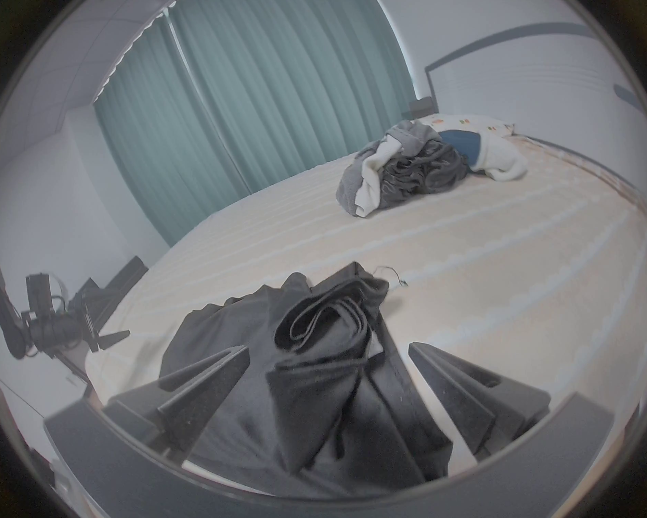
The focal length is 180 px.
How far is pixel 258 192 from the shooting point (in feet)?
3.970

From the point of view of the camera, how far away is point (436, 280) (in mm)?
165

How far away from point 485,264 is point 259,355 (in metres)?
0.247

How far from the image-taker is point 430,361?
0.067 m

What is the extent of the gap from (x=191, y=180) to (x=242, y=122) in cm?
84.4

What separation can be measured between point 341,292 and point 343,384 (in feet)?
0.228

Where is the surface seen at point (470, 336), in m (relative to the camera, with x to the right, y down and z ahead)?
(0.119, 0.062, 0.110)

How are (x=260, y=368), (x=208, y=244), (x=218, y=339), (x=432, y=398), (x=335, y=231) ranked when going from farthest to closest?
1. (x=208, y=244)
2. (x=335, y=231)
3. (x=218, y=339)
4. (x=260, y=368)
5. (x=432, y=398)

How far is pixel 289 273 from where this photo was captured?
0.886 feet

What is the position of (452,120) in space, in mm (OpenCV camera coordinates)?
(510, -549, 493)

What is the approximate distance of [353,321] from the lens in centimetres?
13.7

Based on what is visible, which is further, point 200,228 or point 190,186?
point 190,186

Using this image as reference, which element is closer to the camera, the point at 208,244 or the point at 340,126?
the point at 208,244

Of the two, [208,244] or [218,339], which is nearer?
[218,339]

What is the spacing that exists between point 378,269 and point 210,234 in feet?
2.663

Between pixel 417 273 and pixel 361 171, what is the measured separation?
22.8 cm

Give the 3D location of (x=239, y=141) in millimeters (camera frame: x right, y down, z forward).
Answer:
(-754, -1051, 1329)

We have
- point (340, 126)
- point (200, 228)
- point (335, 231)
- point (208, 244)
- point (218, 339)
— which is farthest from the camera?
point (340, 126)

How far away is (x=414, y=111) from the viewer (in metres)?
1.081

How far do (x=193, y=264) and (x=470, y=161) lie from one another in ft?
2.634

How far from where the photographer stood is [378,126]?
1.256 m

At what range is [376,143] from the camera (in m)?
0.338

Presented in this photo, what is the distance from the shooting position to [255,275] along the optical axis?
11.96 inches
